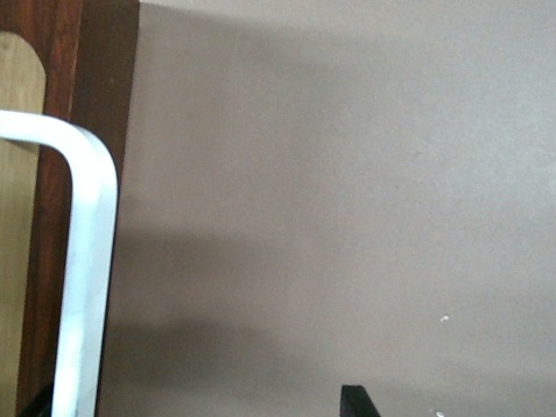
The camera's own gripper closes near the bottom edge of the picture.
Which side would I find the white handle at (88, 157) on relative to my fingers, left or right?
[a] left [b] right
a
